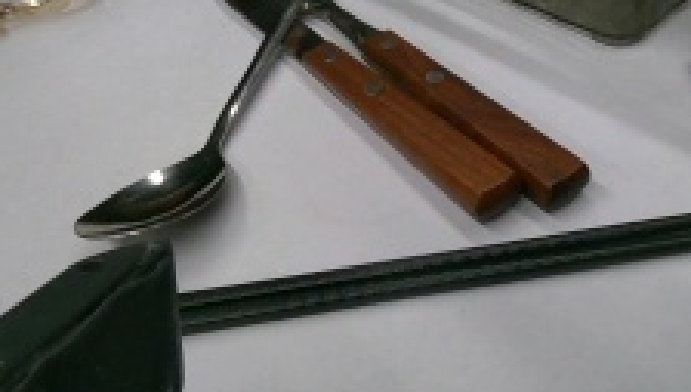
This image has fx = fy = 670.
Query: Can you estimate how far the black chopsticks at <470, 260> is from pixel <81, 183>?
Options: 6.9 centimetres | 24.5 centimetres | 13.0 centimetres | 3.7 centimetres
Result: 13.0 centimetres
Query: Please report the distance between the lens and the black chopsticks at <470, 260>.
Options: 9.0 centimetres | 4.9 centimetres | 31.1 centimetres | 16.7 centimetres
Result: 16.7 centimetres
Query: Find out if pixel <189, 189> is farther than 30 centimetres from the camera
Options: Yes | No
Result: No
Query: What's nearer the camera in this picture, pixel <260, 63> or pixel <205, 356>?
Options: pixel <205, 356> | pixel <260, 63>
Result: pixel <205, 356>
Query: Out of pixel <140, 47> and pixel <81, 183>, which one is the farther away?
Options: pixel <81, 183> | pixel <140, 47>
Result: pixel <140, 47>
